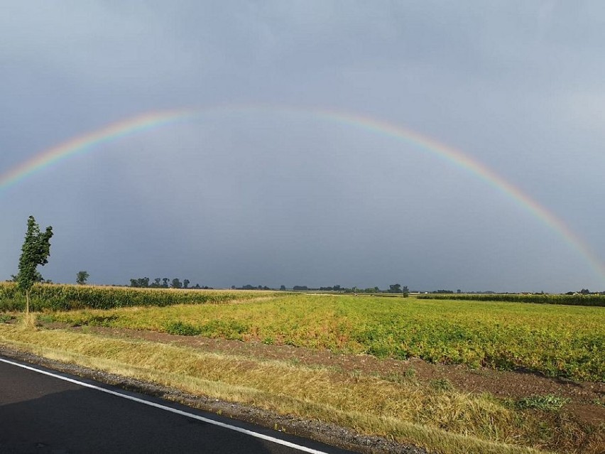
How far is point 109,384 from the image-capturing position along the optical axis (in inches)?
385

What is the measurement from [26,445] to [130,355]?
8028 millimetres

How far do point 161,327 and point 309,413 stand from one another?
18197mm

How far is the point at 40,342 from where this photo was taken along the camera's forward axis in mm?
16953

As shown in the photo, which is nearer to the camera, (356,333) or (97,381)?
(97,381)

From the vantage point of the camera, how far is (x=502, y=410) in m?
7.54

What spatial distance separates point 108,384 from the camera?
32.1ft

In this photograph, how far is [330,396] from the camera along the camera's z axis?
8664mm

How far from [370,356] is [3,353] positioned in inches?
499

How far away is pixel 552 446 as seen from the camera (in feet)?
20.8

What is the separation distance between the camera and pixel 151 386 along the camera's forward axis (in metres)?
9.62

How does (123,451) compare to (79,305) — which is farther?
(79,305)

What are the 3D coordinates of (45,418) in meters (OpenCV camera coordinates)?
(-4.26, 3.18, 6.89)

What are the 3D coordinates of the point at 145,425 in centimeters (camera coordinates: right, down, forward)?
(-252, 319, 670)

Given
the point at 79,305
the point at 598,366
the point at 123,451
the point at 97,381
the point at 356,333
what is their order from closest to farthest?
the point at 123,451, the point at 97,381, the point at 598,366, the point at 356,333, the point at 79,305

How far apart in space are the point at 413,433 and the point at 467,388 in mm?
4174

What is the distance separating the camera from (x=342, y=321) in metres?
25.2

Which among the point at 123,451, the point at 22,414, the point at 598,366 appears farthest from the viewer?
the point at 598,366

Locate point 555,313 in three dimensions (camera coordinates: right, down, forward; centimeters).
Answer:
(2596, 888, 4262)

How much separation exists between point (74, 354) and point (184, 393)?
7155mm

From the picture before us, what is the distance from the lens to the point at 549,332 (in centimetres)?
2053

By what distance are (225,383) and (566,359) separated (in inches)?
422
